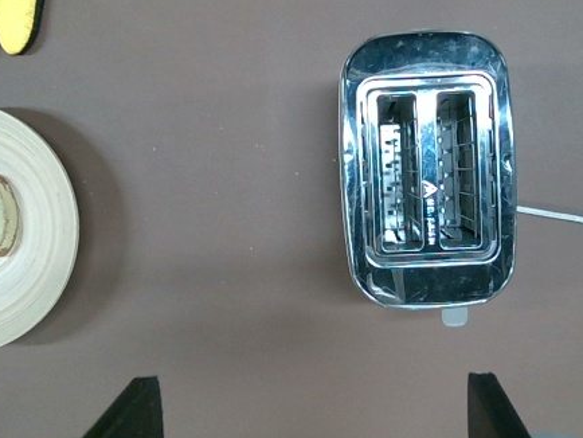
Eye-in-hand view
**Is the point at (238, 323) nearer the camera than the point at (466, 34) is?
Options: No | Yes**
No

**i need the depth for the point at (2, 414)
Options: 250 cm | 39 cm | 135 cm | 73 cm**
73 cm

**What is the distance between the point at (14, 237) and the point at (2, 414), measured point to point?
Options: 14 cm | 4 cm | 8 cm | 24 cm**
24 cm

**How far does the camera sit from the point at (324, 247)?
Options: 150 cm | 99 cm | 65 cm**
65 cm

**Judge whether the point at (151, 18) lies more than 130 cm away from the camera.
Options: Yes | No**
No

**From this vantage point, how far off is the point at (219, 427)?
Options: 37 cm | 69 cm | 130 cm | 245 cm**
69 cm

